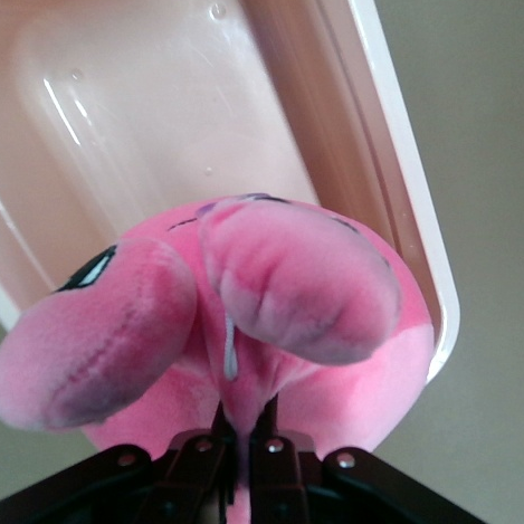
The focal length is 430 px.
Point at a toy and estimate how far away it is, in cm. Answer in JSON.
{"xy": [237, 301], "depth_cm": 12.5}
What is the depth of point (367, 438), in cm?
15.6
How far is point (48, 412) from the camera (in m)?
0.108
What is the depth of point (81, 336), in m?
0.114
